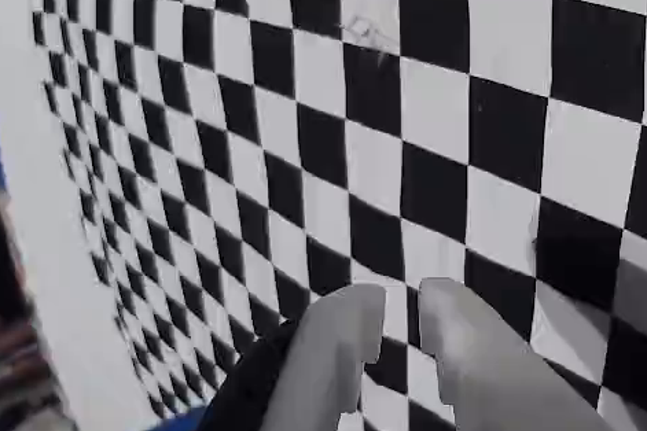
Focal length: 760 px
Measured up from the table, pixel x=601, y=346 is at 0.0 inches.
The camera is 4.5 inches above the table.
